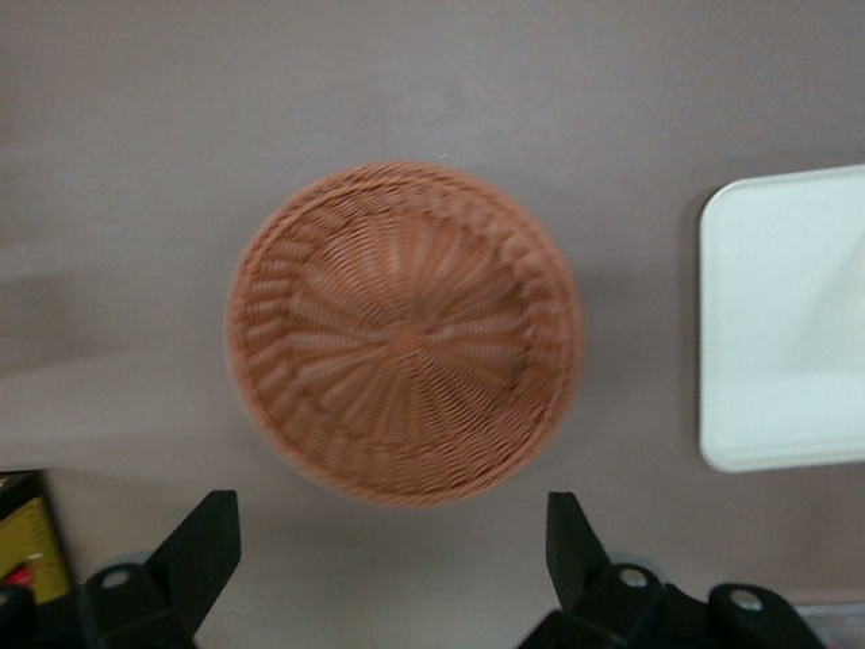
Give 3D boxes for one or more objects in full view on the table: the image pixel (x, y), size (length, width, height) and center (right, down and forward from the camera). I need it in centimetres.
- brown wicker basket: [407, 333]; [28.4, 28.0, 6.4]; [-2.3, 1.4, 45.5] cm

